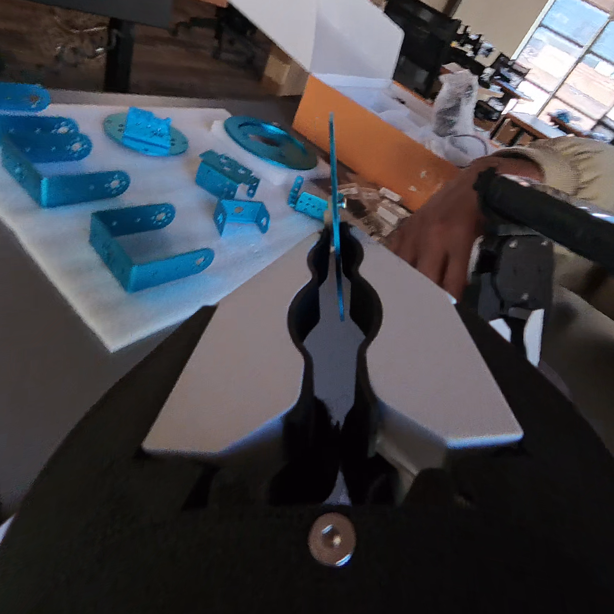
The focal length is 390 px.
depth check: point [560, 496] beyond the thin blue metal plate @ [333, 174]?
No.

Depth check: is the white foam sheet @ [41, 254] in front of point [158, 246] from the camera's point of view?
Yes.

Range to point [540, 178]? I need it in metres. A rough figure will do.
0.29

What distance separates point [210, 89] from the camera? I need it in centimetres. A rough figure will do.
243

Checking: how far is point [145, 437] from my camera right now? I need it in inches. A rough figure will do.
3

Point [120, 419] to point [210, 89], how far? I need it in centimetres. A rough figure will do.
281

